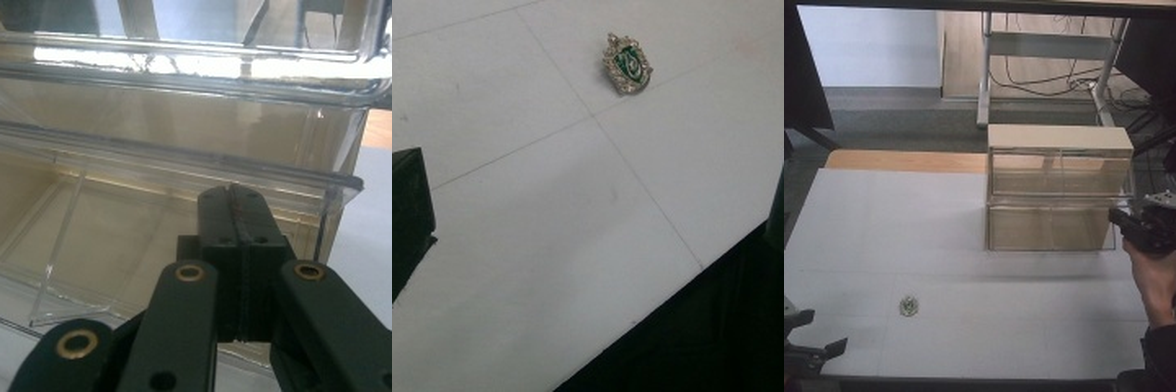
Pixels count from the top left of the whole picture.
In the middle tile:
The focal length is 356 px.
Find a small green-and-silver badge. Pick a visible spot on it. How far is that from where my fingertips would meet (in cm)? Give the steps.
Where the fingertips would meet: pixel (592, 180), depth ≈ 10.8 cm
Small green-and-silver badge: pixel (628, 62), depth ≈ 22.3 cm
Forward = object depth − fingertip depth = 22.3 − 10.8 = 11.5 cm
Right of the fingertips ≈ 2.8 cm
Down from the fingertips ≈ -7.9 cm
Straight-line distance = √(forward² + right² + down²) = √(11.5² + 2.8² + (-7.9)²) = 14.2 cm
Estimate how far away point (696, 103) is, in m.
0.24
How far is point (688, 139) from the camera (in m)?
0.22
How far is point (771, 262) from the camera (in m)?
0.20
